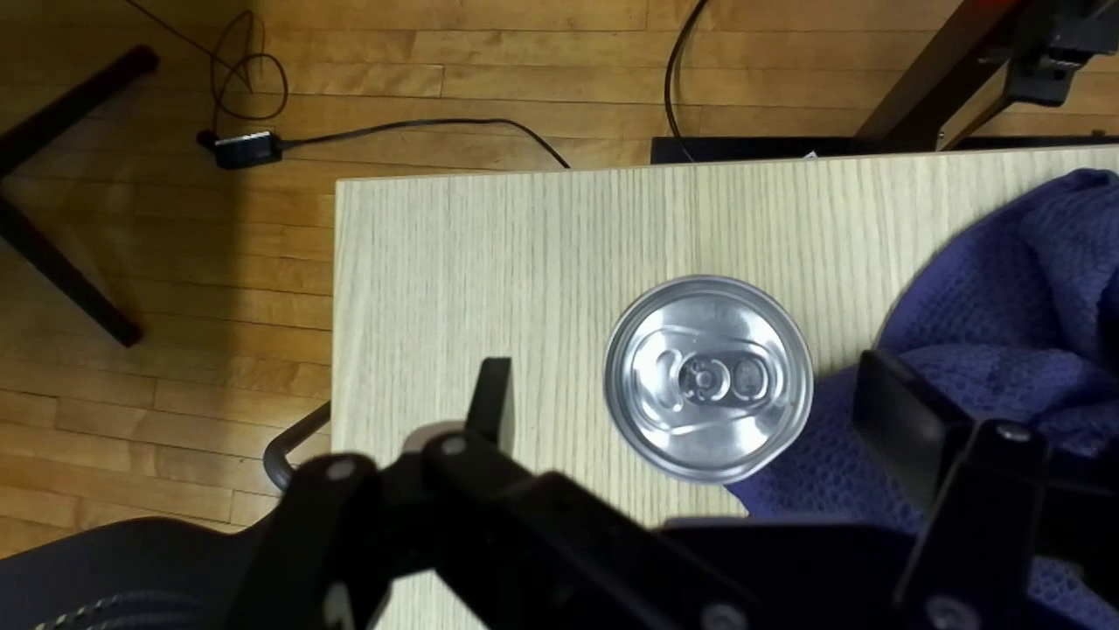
the silver can at (709, 361) est. width: 58 millimetres
